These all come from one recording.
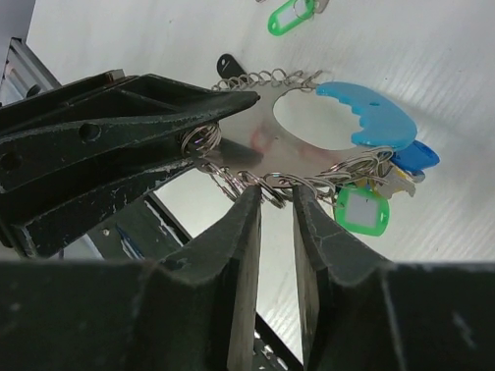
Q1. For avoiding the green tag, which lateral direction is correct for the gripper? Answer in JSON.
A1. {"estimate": "left"}

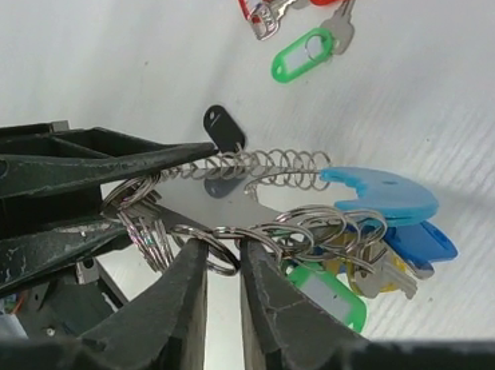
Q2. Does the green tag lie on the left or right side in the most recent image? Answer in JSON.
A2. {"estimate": "right"}

